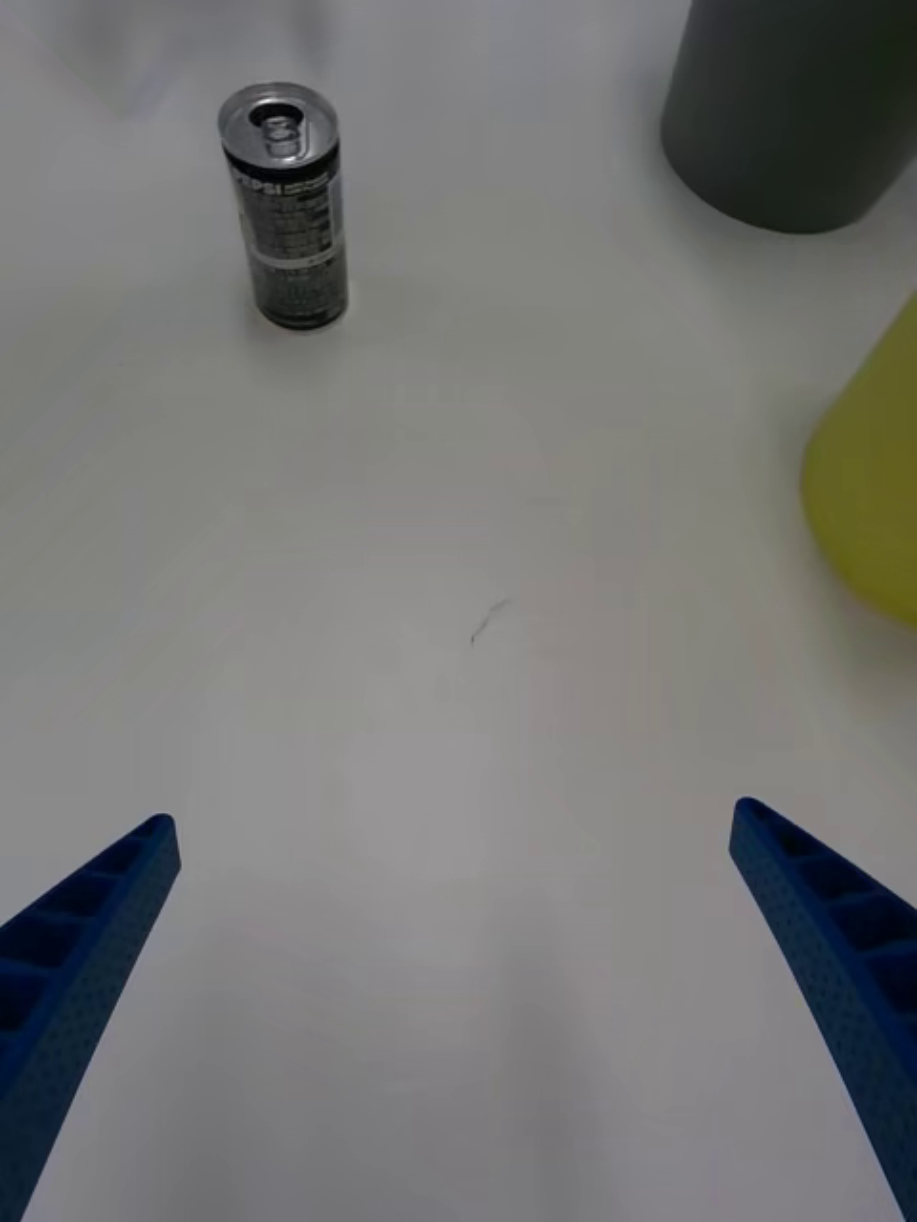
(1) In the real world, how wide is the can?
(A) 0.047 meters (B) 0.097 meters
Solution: A
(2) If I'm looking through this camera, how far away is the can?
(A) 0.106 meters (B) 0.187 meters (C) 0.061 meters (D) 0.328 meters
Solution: D
